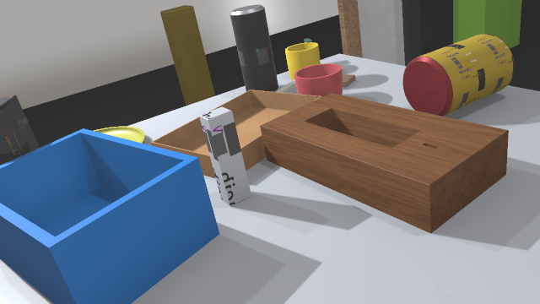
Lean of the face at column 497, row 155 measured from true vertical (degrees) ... 0
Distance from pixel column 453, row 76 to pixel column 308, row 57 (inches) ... 12
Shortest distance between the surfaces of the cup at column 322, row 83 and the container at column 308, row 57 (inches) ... 4
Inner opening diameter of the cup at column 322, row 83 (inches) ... 2
